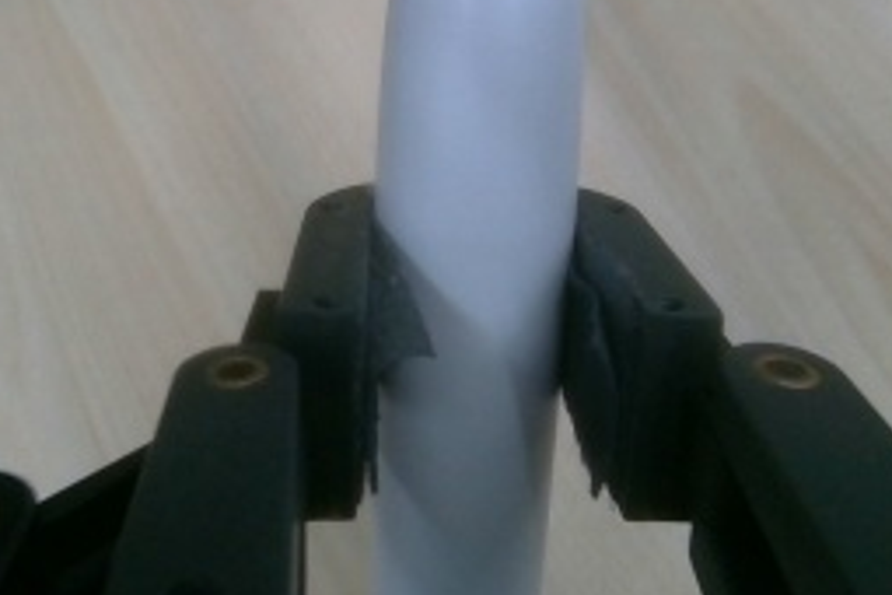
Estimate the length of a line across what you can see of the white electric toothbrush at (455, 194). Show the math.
Actual span: about 2.3 cm
Edges: (380, 191), (576, 200)
Apparent span = sqrt((576 - 380)^2 + (200 - 191)^2) = 196 px
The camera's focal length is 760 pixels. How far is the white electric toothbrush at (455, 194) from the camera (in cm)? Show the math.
Distance = focal length * actual span / apparent span = 760 * 2.3 / 196 = 8.9 cm
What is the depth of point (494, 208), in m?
0.085
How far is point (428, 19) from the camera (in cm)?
8.4
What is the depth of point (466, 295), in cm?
8.7
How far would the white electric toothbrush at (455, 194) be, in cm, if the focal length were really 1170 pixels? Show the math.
Distance = focal length * actual span / apparent span = 1170 * 2.3 / 196 = 13.7 cm
